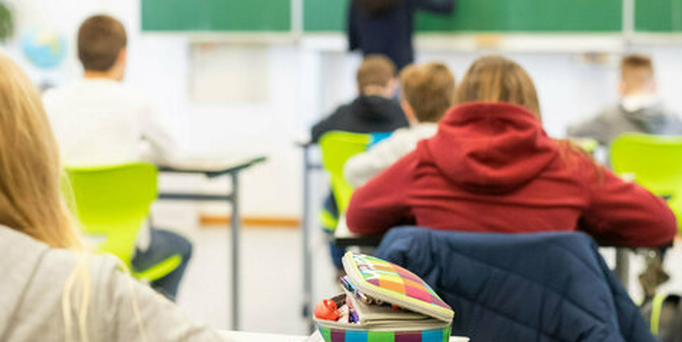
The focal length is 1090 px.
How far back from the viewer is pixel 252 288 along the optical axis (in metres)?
5.27

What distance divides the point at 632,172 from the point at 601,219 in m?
2.00

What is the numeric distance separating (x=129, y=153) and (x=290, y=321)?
1337 millimetres

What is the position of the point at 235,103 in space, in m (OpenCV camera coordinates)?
(-0.67, -0.43, 6.99)

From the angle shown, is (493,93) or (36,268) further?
(493,93)

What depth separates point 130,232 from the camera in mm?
3350

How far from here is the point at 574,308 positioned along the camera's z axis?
6.69 feet

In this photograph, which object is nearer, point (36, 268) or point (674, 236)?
point (36, 268)

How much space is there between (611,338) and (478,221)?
0.40 meters

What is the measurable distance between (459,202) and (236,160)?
5.83ft

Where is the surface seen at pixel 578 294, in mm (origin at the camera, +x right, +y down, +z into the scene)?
(444, 230, 2034)

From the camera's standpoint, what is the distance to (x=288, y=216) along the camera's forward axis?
7.04 m

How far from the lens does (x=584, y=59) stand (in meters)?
6.34

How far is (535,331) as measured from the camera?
2070 mm

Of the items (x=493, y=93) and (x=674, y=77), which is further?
(x=674, y=77)

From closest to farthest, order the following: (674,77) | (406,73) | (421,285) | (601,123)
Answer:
1. (421,285)
2. (406,73)
3. (601,123)
4. (674,77)

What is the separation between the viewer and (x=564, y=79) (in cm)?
646

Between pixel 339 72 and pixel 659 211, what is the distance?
14.7 ft

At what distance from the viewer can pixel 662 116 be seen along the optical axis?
470 cm

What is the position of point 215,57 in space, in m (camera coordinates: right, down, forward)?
(-0.80, -0.72, 6.97)

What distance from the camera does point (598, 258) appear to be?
2078 millimetres

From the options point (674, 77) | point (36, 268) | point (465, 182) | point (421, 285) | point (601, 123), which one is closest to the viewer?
point (36, 268)

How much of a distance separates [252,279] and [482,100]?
3152 millimetres
